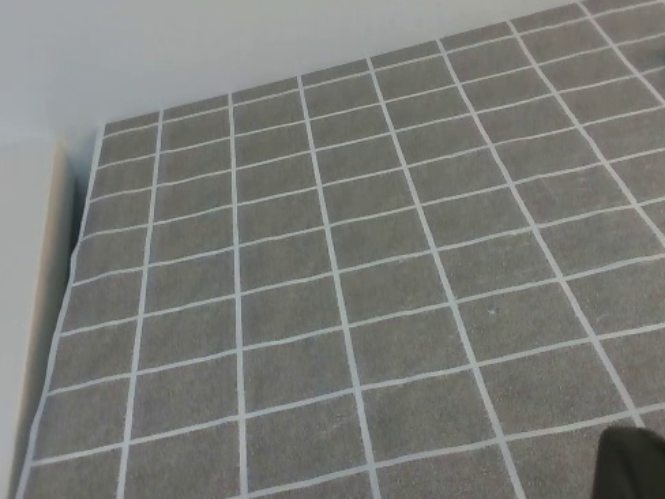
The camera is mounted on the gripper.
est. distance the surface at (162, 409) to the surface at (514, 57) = 13.4 inches
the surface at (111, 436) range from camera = 13.9 inches
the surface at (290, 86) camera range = 23.1 inches
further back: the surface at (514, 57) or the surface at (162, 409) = the surface at (514, 57)
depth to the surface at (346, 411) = 13.3 inches
